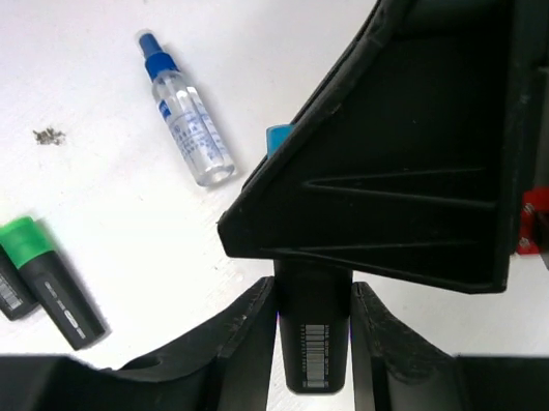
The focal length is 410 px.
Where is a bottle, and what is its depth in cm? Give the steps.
Location: (203, 150)
Opposite edges: (145, 33), (219, 182)
Apparent size = √((219 − 145)² + (182 − 33)²) = 166 px
Real size ≈ 13.1 cm
Depth = focal length × real size / apparent size = 410 × 13.1 / 166 = 32.4 cm
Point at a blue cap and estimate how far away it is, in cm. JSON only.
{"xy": [157, 60], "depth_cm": 30.8}
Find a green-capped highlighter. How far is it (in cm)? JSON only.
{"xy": [26, 243], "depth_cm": 28.8}
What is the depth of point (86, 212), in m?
0.31
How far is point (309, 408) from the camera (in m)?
0.30
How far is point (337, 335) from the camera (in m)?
0.15
